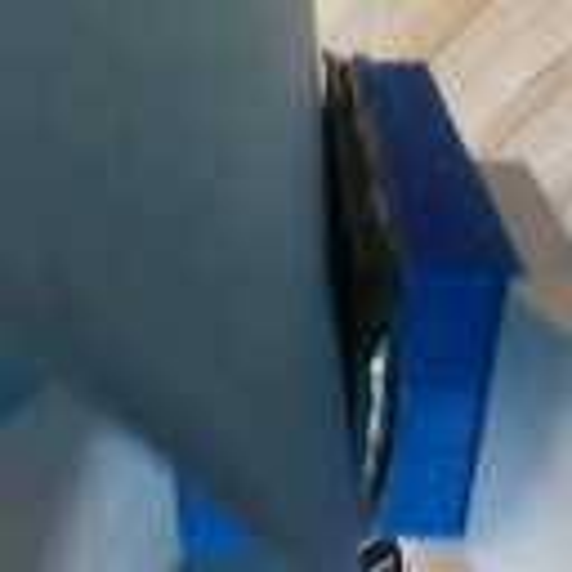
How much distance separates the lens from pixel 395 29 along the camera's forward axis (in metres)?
0.444

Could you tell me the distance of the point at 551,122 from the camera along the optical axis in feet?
1.662

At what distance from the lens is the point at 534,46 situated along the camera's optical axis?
0.464 meters

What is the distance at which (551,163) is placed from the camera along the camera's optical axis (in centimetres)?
53.1

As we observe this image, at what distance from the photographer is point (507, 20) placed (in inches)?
17.70

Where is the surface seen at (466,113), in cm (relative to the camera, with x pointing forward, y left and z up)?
(49.2, -16.0, 11.3)

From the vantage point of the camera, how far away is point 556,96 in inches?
19.39

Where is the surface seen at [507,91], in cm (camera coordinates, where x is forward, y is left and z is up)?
(48.5, -19.2, 12.6)

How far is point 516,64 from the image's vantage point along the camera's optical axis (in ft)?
1.549

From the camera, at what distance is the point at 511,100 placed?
1.608 feet

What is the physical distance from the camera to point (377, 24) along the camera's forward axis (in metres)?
0.440
